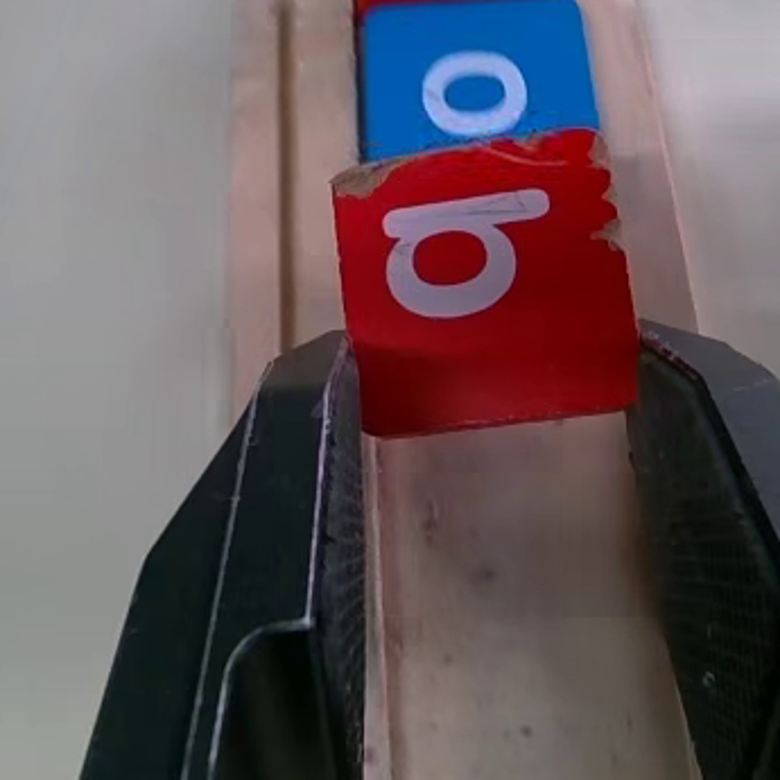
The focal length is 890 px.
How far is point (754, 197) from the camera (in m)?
0.124
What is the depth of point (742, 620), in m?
0.065
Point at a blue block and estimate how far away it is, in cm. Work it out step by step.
Pixel: (460, 71)
Edges: (363, 85), (587, 53)
Apparent span = √((587 − 363)² + (85 − 53)²) = 226 px
True span ≈ 3.1 cm
Depth = focal length × true span / apparent span = 890 × 3.1 / 226 = 12.2 cm
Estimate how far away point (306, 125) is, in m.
0.128
